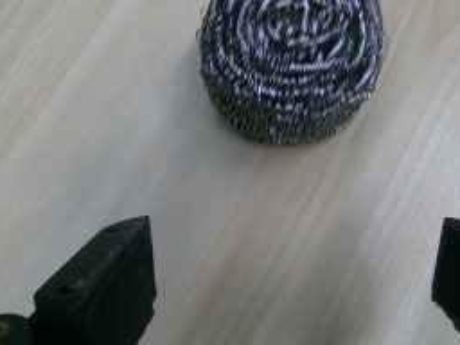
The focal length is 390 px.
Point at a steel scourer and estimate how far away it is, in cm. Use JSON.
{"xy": [293, 69], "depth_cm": 10.9}
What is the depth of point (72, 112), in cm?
14.6
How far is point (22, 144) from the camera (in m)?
0.144
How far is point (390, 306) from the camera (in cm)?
13.8
